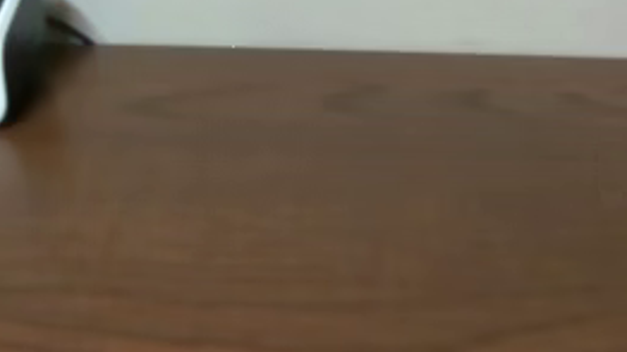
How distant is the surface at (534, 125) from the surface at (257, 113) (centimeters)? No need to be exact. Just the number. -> 18
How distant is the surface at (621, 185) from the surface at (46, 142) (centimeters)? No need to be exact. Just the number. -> 35
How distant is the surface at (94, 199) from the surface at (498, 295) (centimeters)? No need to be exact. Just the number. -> 22
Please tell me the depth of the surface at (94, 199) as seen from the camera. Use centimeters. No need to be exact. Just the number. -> 43
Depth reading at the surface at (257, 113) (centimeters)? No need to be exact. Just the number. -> 52
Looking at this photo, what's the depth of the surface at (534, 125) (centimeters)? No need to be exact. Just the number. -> 51
